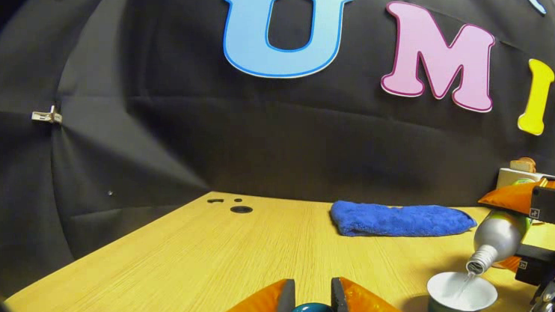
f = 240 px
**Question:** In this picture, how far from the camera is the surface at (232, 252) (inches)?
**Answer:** 13.4

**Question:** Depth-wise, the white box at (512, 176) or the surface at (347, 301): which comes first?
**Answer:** surface at (347, 301)

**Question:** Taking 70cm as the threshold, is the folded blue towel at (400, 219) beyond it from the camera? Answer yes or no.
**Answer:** No

